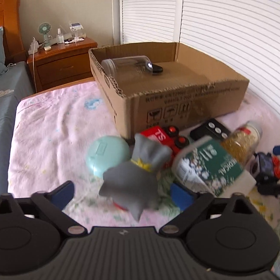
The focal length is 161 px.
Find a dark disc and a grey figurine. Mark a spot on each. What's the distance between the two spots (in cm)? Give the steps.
Dark disc: pixel (157, 69), depth ~ 32.6 cm
Grey figurine: pixel (136, 172), depth ~ 14.0 cm
Gap in the image plane ~ 20.4 cm
Depth gap = 32.6 - 14.0 = 18.6 cm
Distance = sqrt(gap in the image plane**2 + depth gap**2) = sqrt(20.4**2 + 18.6**2) = 27.6 cm
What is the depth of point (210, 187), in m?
0.13
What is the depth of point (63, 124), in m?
0.25
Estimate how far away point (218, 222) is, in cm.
5.8
